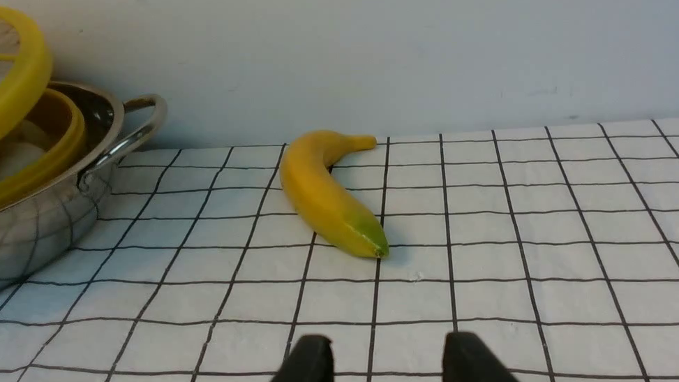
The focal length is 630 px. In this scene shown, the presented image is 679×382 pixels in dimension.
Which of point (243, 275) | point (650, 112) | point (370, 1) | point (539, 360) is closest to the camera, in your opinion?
point (539, 360)

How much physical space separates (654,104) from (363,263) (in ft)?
1.095

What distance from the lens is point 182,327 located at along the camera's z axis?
39.5cm

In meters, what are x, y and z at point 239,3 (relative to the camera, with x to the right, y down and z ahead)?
(-0.084, -0.156, 0.541)

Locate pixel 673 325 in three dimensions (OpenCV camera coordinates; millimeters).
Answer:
(190, 77, 353)

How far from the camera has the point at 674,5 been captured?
1.716ft

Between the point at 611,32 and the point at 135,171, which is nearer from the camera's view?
the point at 611,32

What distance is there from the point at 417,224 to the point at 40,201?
25.8cm

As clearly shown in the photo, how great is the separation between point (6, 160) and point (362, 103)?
29.3 cm

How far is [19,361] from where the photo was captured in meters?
0.384

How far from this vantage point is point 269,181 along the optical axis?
54.8 cm

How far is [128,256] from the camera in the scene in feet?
1.539

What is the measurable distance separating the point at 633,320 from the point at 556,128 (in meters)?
0.267

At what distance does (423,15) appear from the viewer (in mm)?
538

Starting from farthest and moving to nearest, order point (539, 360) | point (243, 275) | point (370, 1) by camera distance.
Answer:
point (370, 1), point (243, 275), point (539, 360)

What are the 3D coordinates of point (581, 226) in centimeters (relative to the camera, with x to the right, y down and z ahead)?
(17.3, 2.5, 44.7)

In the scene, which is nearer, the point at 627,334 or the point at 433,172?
the point at 627,334

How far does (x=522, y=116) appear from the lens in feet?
1.929

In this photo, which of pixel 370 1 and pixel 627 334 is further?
pixel 370 1

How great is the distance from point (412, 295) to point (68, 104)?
12.16 inches

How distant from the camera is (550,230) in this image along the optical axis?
44.7 cm

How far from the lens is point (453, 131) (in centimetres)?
59.9

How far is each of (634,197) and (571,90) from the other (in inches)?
5.38
